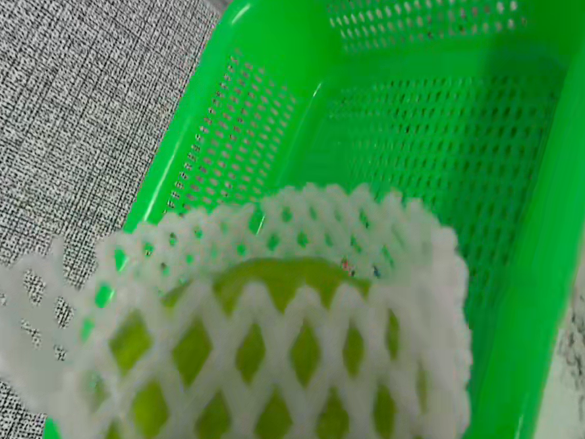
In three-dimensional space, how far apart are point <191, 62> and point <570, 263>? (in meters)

0.424 meters.

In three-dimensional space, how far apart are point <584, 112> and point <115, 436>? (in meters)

0.158 meters.

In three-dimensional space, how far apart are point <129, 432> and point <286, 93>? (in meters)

0.311 meters.

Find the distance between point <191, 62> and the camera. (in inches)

18.6 inches.

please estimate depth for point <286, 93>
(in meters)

0.347 meters.

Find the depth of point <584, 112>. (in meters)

0.148 meters.

